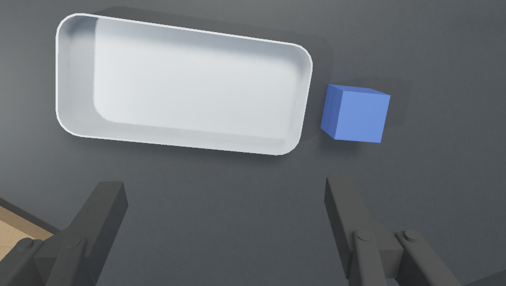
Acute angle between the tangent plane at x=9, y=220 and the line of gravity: 0 deg
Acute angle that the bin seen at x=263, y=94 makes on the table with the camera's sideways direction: 8 deg
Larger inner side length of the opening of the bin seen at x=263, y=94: 281 millimeters
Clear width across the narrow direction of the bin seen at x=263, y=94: 132 millimeters
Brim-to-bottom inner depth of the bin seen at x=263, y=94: 40 millimeters
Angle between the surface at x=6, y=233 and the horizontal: 0 deg
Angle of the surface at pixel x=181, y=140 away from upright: 0 deg
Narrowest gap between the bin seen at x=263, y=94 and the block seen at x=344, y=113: 36 millimeters
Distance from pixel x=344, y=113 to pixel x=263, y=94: 107 millimeters
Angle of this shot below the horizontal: 72 deg
